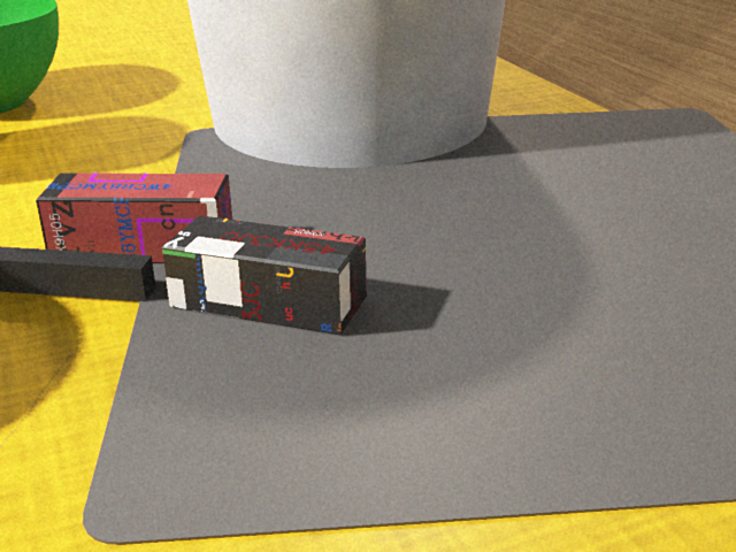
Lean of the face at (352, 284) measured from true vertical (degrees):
0 deg
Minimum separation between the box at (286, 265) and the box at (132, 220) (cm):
0.7 cm
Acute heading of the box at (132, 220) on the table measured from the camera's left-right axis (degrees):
3 deg
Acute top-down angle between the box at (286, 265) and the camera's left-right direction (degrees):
18 deg
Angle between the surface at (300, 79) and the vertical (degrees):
6 deg
